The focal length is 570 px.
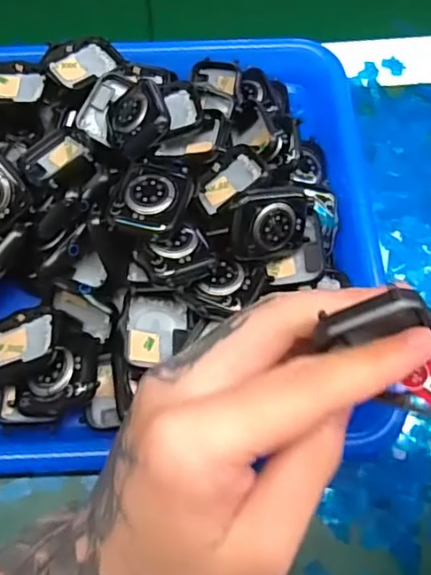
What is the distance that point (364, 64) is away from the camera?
0.386m

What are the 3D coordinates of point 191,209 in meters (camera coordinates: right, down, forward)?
(-0.013, -0.043, 0.304)

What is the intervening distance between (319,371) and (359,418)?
0.470 feet

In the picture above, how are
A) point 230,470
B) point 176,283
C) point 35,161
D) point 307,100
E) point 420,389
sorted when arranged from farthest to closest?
point 307,100
point 35,161
point 176,283
point 420,389
point 230,470

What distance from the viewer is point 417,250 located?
344 mm

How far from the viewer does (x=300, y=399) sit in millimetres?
182

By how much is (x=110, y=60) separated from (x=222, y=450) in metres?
0.253

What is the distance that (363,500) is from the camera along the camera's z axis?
1.017ft

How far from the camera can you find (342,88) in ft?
1.152

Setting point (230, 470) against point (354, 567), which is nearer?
point (230, 470)

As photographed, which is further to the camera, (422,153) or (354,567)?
(422,153)

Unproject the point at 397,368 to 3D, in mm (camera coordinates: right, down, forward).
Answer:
(56, 23, 188)

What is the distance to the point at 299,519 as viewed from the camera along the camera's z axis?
20.0 cm

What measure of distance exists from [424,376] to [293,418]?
51mm

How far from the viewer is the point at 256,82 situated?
351 millimetres

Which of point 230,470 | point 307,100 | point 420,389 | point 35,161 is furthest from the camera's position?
point 307,100

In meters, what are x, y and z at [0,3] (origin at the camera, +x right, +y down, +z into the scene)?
(-0.224, -0.293, 0.543)

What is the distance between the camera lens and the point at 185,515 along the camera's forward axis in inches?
7.13

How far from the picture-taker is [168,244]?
11.15 inches

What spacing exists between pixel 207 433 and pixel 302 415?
2.9cm

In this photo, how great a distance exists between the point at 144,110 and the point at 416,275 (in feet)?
0.594

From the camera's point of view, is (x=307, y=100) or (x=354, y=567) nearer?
(x=354, y=567)

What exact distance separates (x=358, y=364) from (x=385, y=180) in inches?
7.94
